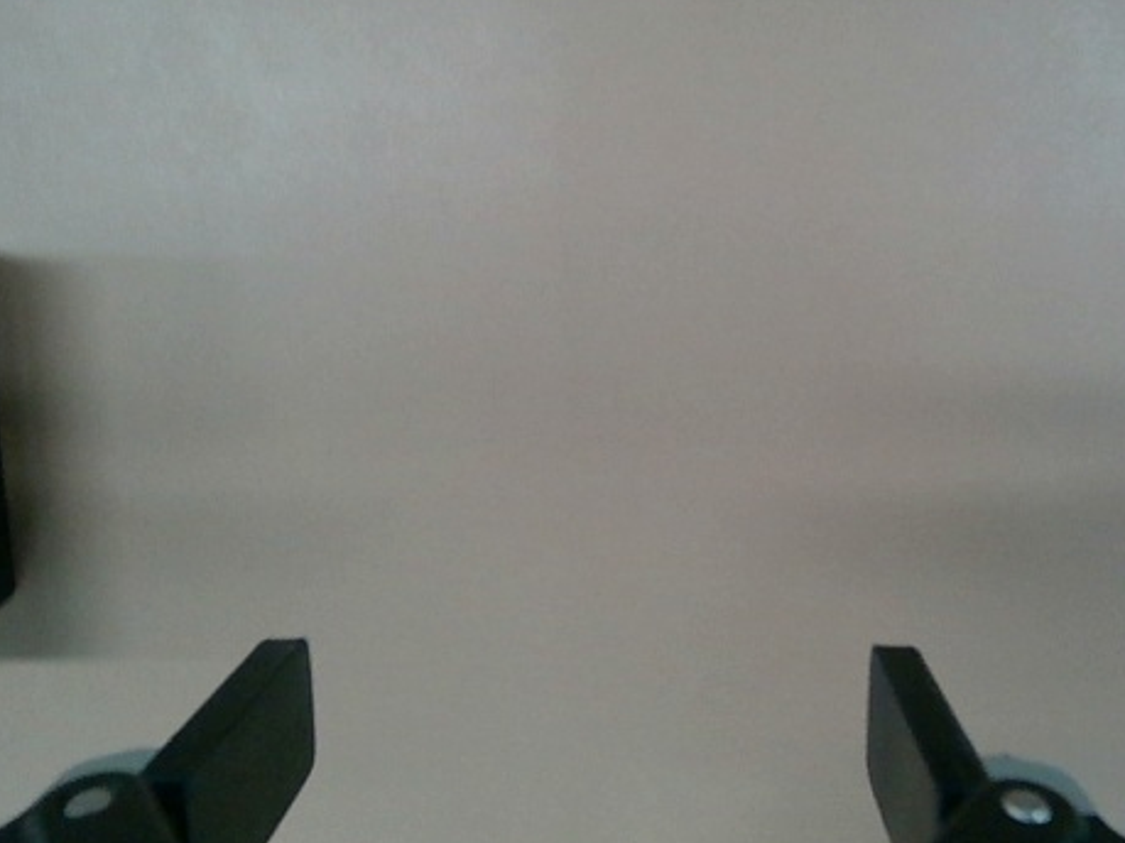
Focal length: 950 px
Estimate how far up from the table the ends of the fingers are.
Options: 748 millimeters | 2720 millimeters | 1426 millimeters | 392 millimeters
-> 392 millimeters
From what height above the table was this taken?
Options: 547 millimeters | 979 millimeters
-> 547 millimeters
